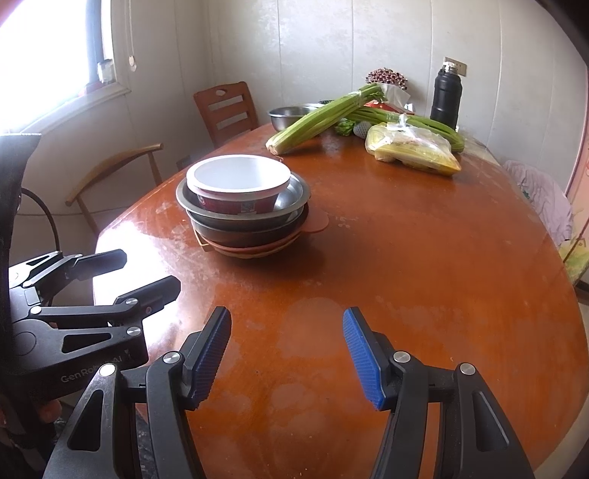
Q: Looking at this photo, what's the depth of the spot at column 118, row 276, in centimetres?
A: 23.5
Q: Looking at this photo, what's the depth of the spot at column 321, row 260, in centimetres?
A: 24.9
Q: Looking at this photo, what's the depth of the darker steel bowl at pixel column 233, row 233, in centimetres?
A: 21.4
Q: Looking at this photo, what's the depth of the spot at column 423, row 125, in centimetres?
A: 52.6
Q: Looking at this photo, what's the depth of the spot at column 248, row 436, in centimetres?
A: 12.0
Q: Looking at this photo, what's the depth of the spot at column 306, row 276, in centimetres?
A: 23.3
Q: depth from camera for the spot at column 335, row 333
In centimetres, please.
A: 18.5
